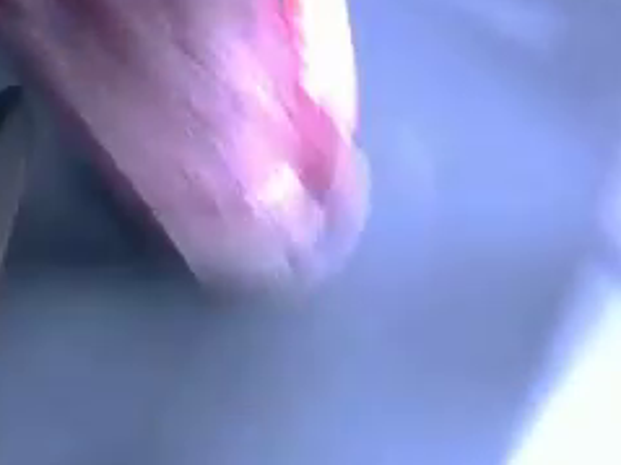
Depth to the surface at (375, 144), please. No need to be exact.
238mm

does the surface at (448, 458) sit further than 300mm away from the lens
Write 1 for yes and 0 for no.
0

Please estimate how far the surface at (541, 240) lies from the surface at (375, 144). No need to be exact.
52mm

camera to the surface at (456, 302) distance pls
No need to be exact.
229mm

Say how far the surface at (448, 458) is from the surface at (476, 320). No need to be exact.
36mm

